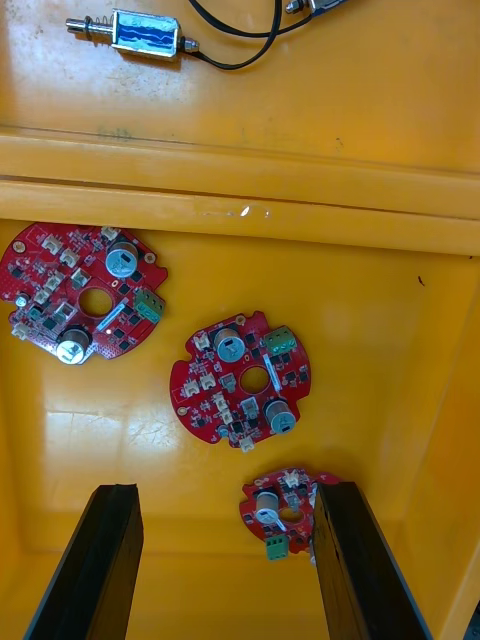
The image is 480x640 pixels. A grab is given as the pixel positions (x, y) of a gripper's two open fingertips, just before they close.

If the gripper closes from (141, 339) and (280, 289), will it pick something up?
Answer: No

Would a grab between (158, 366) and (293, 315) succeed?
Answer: Yes

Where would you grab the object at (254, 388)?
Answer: [[160, 364], [298, 325]]

